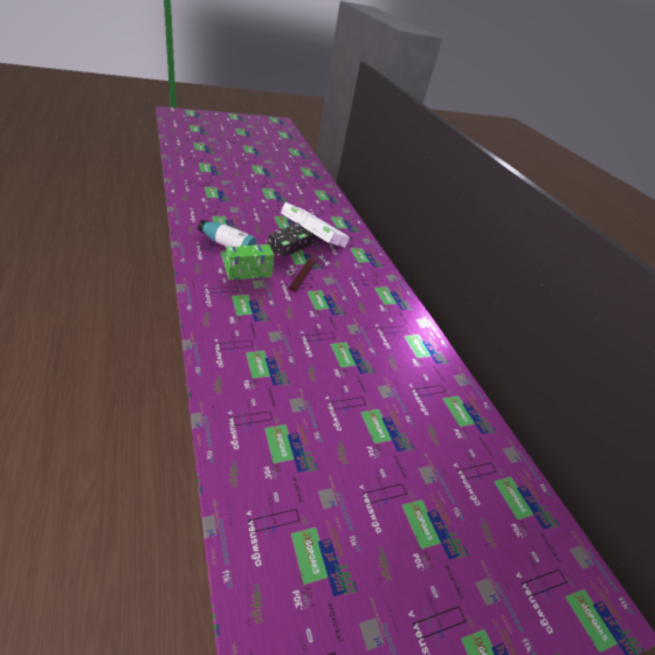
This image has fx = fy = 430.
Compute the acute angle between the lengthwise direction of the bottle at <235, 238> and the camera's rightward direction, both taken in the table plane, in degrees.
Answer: ~25 degrees
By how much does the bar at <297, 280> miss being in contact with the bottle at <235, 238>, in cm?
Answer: ~12.0 cm
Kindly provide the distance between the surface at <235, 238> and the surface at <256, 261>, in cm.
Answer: ~10.3 cm
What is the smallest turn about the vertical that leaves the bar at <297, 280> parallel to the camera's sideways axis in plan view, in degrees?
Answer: ~72 degrees
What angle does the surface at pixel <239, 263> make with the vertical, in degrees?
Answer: ~0 degrees
